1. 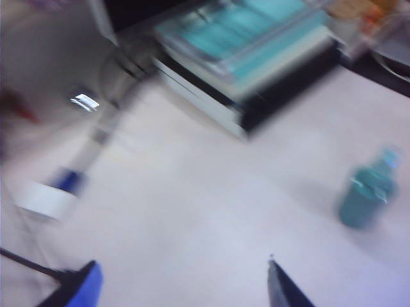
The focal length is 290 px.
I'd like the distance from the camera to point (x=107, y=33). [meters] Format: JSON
{"estimate_m": 0.320}
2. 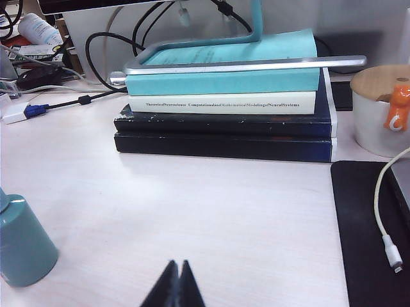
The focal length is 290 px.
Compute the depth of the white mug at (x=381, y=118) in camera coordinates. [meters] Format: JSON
{"estimate_m": 0.316}
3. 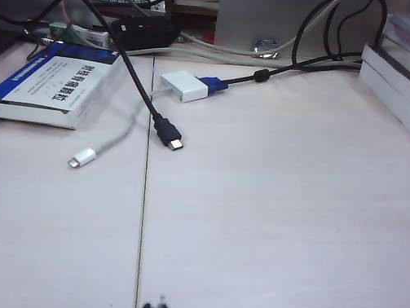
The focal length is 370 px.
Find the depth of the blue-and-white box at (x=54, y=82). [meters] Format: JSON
{"estimate_m": 0.426}
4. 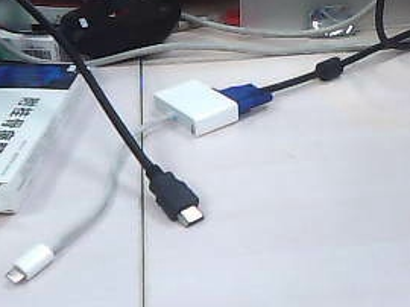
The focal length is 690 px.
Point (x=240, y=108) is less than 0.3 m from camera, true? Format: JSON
{"estimate": false}
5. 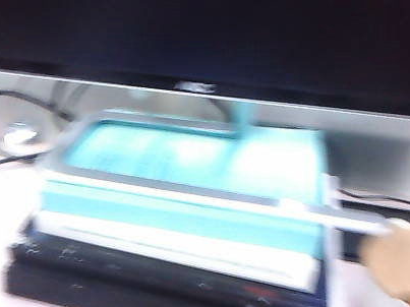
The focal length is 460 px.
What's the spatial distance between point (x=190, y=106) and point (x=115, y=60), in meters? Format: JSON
{"estimate_m": 0.164}
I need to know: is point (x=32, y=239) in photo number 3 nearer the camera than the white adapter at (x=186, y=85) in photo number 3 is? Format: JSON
{"estimate": true}
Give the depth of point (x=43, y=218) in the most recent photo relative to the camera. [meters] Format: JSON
{"estimate_m": 0.425}
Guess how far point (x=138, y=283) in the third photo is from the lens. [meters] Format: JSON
{"estimate_m": 0.244}
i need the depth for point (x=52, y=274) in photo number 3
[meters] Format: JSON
{"estimate_m": 0.242}
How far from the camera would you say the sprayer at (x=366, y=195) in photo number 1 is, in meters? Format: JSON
{"estimate_m": 0.317}
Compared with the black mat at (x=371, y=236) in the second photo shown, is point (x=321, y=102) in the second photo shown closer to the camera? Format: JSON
{"estimate": false}
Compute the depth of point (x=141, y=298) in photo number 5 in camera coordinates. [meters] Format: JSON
{"estimate_m": 0.399}
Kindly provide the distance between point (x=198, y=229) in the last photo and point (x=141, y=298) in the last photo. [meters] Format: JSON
{"estimate_m": 0.076}
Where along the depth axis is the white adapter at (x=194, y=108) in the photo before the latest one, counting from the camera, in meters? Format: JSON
{"estimate_m": 0.505}
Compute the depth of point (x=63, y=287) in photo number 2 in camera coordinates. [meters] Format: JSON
{"estimate_m": 0.254}
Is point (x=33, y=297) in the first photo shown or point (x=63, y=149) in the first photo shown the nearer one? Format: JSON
{"estimate": "point (x=33, y=297) in the first photo shown"}
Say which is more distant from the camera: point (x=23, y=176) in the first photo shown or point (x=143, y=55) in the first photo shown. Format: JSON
{"estimate": "point (x=143, y=55) in the first photo shown"}
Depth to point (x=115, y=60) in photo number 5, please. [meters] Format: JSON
{"estimate_m": 0.408}
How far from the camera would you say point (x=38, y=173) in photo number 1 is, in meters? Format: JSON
{"estimate_m": 0.445}
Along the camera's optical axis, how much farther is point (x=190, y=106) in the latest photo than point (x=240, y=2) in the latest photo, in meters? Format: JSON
{"estimate_m": 0.191}
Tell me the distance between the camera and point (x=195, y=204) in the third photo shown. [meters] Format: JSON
{"estimate_m": 0.315}
